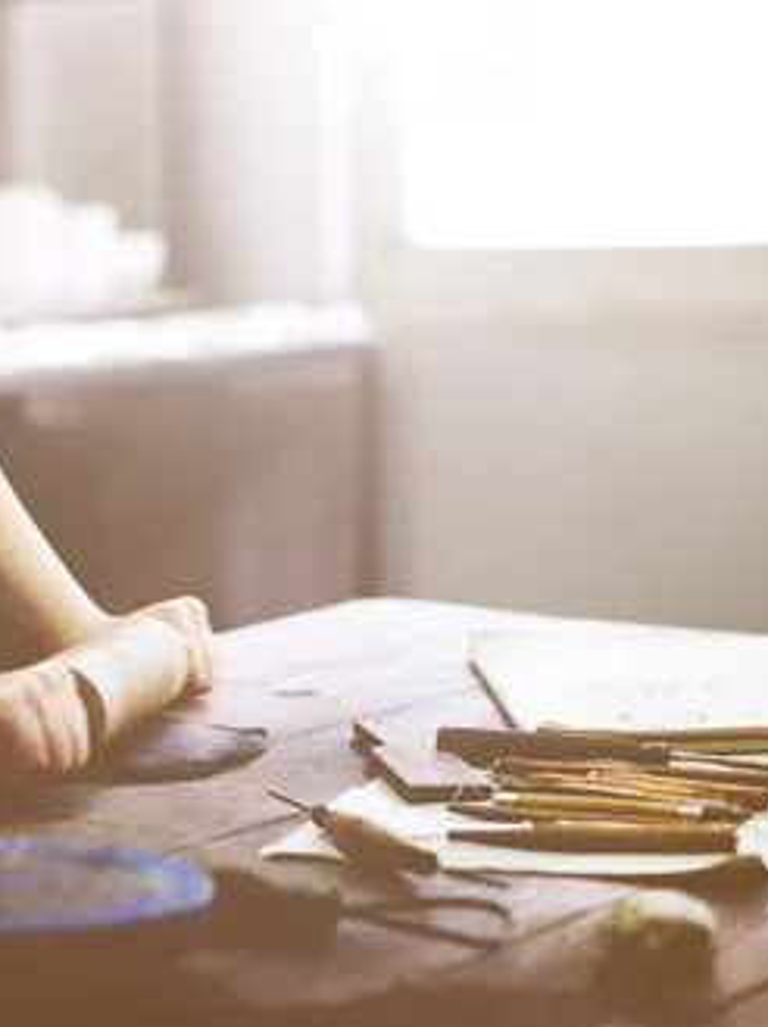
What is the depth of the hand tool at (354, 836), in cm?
102.2
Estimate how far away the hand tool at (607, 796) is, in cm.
113.1
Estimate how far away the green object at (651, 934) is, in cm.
87.7
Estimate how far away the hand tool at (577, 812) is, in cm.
110.6
